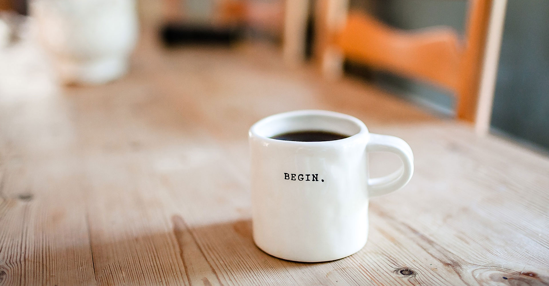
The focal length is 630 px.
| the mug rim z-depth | 49.7 cm |
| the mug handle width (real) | 3.5 cm |
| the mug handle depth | 46.9 cm |
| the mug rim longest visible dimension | 8.7 cm |
